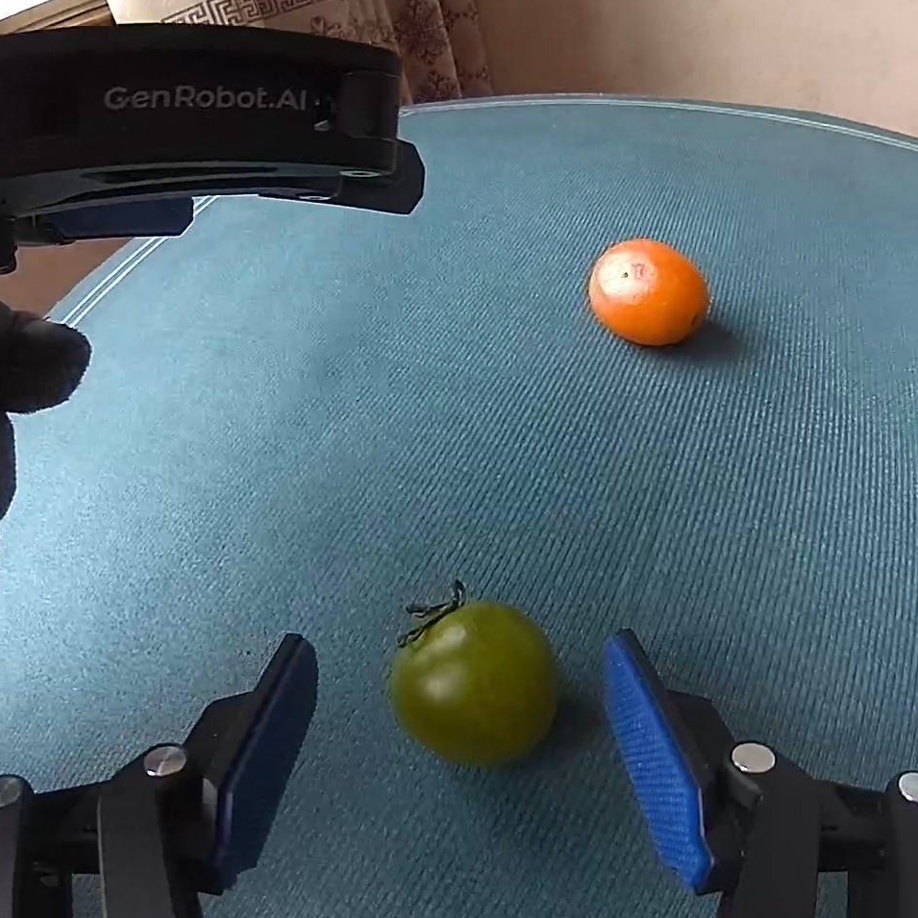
Horizontal move in the image needed to bring the green fruit at (472, 679) to the big orange at (648, 292): right.
In image terms, the vertical direction the big orange at (648, 292) must move to reach the green fruit at (472, 679) is down.
versus the green fruit at (472, 679), the big orange at (648, 292) in camera depth: farther
